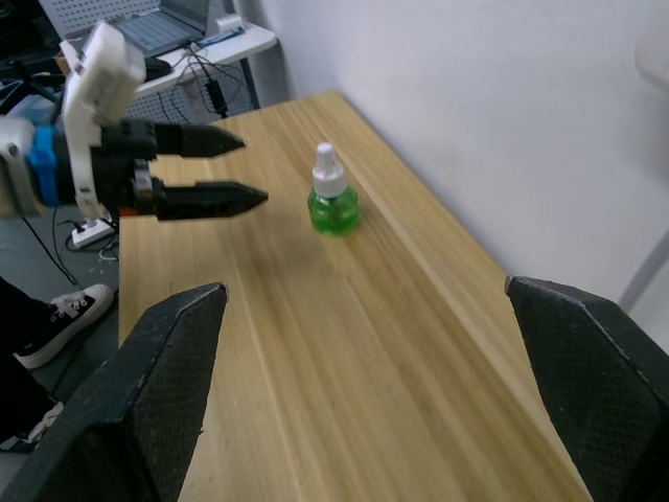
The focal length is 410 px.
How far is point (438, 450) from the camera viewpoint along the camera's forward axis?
0.228 metres

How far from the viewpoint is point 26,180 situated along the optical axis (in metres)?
0.247

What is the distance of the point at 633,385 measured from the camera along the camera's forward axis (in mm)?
62

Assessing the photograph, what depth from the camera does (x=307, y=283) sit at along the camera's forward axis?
1.069 feet

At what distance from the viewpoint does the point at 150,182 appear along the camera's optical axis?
0.271m

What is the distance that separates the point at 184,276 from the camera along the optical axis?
0.348 metres

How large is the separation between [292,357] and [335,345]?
0.100 ft

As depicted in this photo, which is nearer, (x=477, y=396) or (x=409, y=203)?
(x=477, y=396)

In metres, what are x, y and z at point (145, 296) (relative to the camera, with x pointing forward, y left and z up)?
(0.340, 0.159, -0.040)

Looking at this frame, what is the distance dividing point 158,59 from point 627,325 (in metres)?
0.916

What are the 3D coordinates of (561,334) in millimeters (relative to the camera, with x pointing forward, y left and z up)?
(81, -45, -17)

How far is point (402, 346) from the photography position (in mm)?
277

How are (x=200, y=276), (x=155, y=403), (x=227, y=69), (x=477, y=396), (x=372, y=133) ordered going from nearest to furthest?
(x=155, y=403) → (x=477, y=396) → (x=200, y=276) → (x=372, y=133) → (x=227, y=69)

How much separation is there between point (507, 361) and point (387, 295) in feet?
0.308

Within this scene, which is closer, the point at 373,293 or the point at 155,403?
the point at 155,403

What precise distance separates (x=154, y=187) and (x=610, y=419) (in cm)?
27.4

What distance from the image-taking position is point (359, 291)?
0.315 m

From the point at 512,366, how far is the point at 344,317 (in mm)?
116

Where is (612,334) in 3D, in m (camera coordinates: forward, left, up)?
(0.068, -0.047, -0.015)

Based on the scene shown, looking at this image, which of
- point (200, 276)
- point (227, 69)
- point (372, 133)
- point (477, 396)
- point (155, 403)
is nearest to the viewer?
point (155, 403)

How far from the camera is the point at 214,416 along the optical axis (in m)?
0.257

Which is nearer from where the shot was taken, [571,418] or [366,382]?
[571,418]

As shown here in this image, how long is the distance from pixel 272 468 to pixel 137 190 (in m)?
0.192
